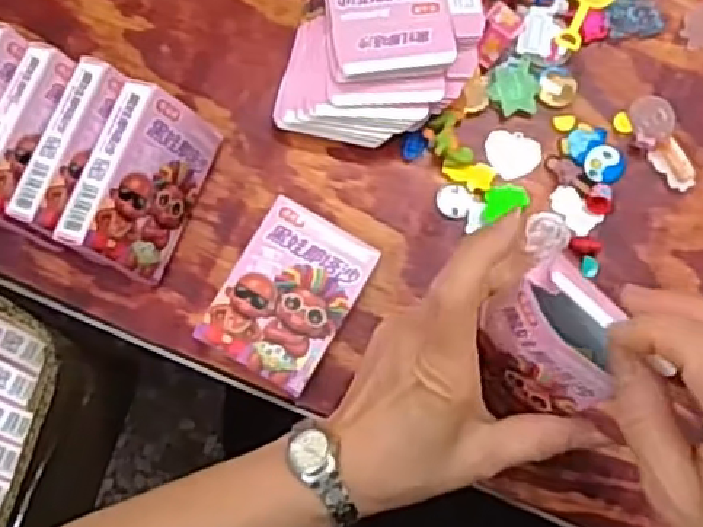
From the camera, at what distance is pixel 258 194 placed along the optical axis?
20.07 inches

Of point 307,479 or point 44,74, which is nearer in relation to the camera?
point 307,479

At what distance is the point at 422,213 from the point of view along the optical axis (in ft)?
1.683

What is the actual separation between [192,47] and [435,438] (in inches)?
11.14

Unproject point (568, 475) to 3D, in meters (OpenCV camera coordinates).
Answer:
(0.119, 0.116, 0.489)

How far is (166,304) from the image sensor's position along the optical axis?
0.500 metres

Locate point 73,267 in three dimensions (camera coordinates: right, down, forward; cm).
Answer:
(-15.9, 0.2, 50.4)

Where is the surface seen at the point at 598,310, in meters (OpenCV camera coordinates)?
(0.099, 0.019, 0.356)

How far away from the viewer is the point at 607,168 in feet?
1.696

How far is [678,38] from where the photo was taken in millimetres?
539

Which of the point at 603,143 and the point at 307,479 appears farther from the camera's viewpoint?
the point at 603,143

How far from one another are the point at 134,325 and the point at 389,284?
146 millimetres

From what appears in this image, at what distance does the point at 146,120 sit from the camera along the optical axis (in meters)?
0.453

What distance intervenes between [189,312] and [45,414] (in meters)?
0.095

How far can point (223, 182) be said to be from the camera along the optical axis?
51.3 cm

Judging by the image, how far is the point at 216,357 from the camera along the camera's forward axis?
1.646ft

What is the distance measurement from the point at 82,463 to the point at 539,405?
308 millimetres

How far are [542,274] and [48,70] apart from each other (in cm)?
27.2

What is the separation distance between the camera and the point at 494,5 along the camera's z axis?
52.4cm

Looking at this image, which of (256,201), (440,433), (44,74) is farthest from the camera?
(256,201)

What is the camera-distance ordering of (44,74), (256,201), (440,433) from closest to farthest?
(440,433) → (44,74) → (256,201)

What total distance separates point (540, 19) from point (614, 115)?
0.072m

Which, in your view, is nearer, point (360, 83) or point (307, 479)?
point (307, 479)
